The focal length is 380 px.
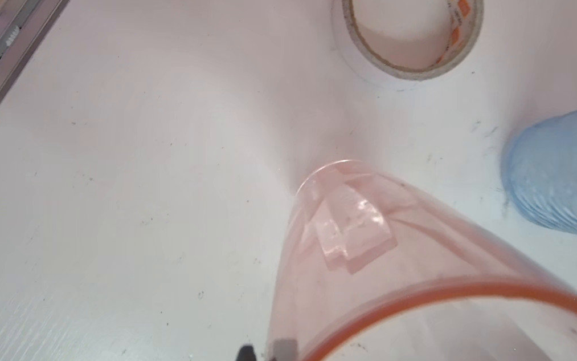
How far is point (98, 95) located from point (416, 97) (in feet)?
0.678

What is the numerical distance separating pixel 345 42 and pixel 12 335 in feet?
0.856

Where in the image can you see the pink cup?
(396, 244)

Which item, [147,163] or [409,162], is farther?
[409,162]

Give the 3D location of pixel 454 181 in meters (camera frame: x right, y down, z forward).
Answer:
(0.109, -0.001, 0.262)

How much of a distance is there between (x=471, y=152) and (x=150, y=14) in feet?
0.749

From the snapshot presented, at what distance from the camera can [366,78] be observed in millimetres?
250

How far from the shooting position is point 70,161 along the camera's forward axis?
0.750 feet

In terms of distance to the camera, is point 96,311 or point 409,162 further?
point 409,162

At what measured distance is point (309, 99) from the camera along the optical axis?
0.817 feet

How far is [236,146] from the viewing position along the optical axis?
0.243 m

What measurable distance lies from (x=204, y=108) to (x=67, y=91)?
8.6 cm

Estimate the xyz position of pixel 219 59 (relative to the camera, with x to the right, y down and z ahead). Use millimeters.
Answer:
(-45, -74, 242)

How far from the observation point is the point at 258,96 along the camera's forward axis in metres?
0.245

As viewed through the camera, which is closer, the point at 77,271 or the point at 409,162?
the point at 77,271

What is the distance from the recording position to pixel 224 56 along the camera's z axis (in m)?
0.242

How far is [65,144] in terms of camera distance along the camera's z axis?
228 mm

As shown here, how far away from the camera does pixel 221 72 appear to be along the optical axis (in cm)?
24.2
